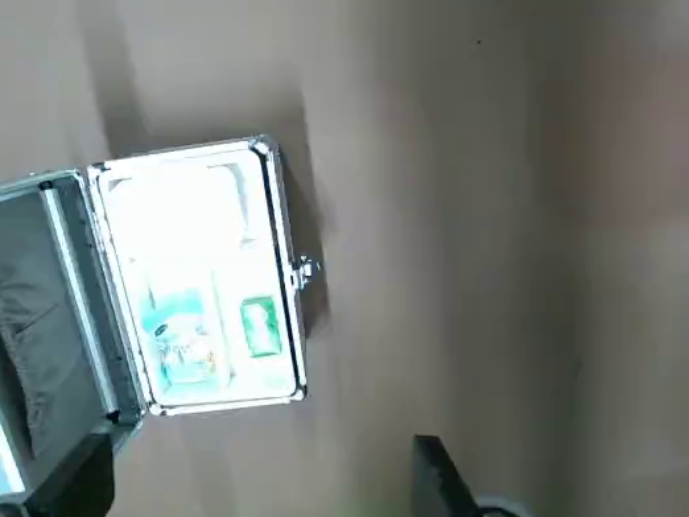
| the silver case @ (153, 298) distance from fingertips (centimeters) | 38 |
